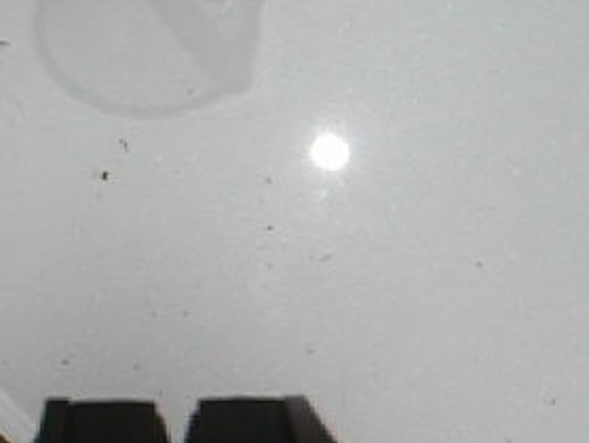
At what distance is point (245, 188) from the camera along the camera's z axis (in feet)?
1.278

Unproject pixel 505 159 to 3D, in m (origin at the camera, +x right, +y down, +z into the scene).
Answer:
(0.080, -0.024, 0.412)

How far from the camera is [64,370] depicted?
34.6 cm

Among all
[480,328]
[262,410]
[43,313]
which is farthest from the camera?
[480,328]

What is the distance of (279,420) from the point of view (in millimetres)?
112

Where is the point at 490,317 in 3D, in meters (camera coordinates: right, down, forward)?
(0.068, 0.034, 0.380)

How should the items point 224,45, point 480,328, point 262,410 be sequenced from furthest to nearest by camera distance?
point 224,45 → point 480,328 → point 262,410

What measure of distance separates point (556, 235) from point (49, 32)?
0.210 meters

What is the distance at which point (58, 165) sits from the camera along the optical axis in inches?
15.06

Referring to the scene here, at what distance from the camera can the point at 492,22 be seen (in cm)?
44.4

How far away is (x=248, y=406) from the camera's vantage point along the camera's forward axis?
0.113 meters

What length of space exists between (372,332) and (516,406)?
52mm

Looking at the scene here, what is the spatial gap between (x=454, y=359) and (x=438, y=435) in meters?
0.028

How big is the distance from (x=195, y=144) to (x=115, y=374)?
0.097 meters

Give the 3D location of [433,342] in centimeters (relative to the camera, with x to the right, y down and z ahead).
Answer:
(4.8, 4.2, 37.2)

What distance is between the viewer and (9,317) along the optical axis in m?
0.351

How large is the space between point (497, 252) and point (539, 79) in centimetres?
8.3

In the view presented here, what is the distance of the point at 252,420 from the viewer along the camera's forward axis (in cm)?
11.1

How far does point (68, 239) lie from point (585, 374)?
18.5cm

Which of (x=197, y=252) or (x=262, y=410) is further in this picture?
(x=197, y=252)

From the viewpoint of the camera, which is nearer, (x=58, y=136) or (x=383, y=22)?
(x=58, y=136)

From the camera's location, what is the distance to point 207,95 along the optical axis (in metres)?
0.407

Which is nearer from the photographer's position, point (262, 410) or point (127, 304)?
point (262, 410)
